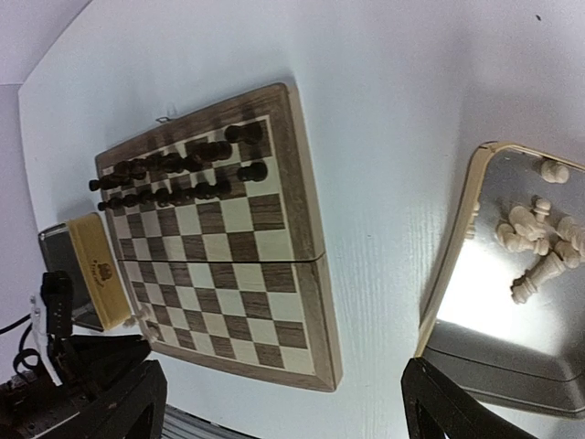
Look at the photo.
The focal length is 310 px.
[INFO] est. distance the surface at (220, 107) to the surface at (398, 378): 12 inches
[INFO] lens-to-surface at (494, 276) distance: 8 inches
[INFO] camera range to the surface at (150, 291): 14 inches
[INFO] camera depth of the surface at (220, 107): 10 inches
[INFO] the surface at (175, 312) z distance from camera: 14 inches
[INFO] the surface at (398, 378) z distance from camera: 11 inches
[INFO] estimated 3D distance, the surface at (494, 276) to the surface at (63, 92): 25 inches
